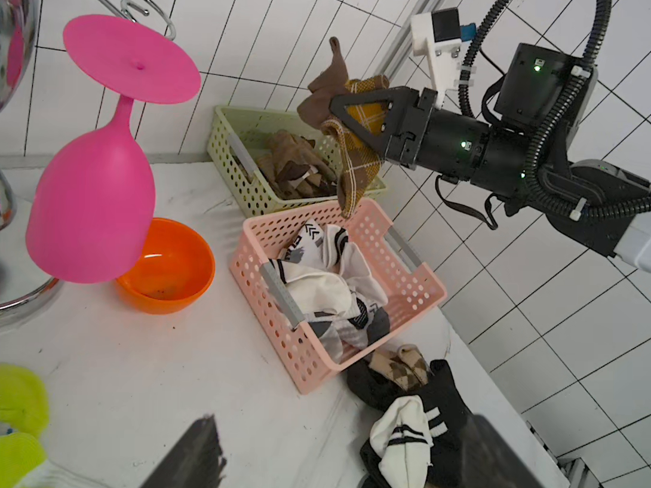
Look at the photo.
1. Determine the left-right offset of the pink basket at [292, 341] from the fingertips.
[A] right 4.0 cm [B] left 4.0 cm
[B]
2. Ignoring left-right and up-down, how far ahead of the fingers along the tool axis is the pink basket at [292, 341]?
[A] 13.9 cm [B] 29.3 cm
[B]
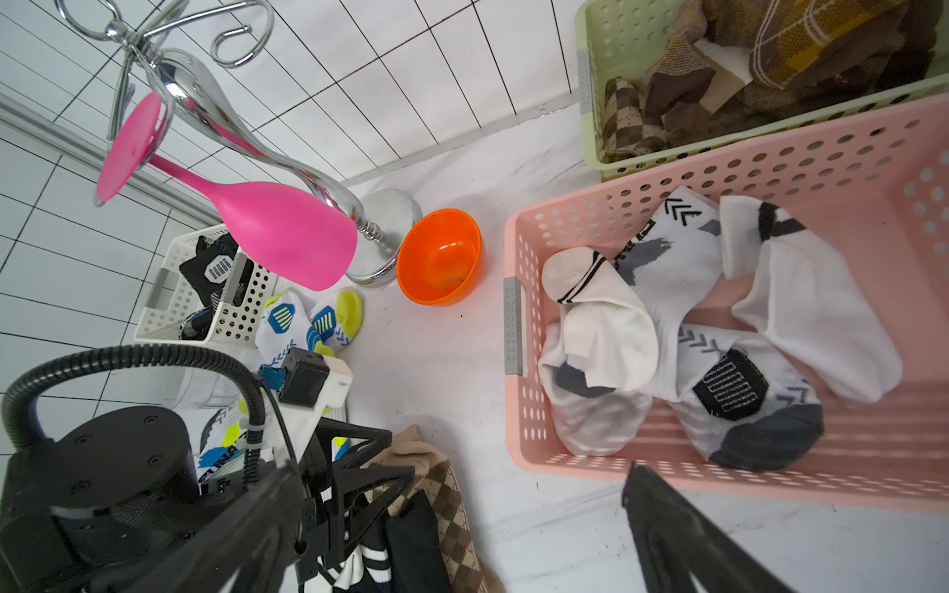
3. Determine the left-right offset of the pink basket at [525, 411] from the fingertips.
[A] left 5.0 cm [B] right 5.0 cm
[B]
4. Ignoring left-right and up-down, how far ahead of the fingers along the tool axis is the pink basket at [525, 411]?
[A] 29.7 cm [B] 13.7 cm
[B]
